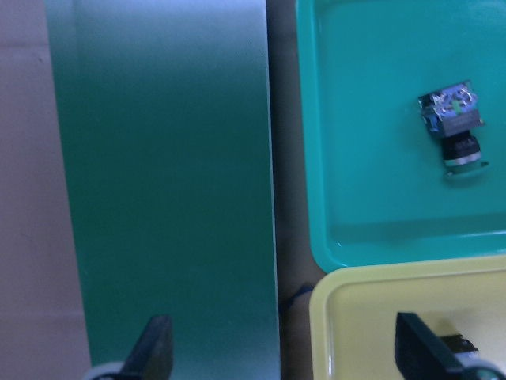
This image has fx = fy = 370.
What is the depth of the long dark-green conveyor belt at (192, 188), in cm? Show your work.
True size ≈ 14.6 cm
Endpoints: (68, 193), (271, 185)
Size in pixels = √((271 - 68)² + (193 - 185)²) = 203 px
Depth = focal length · true size / size in pixels = 370 · 14.6 / 203 = 26.6 cm
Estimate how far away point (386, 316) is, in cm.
35.6
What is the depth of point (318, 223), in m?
0.316
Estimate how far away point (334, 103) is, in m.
0.324
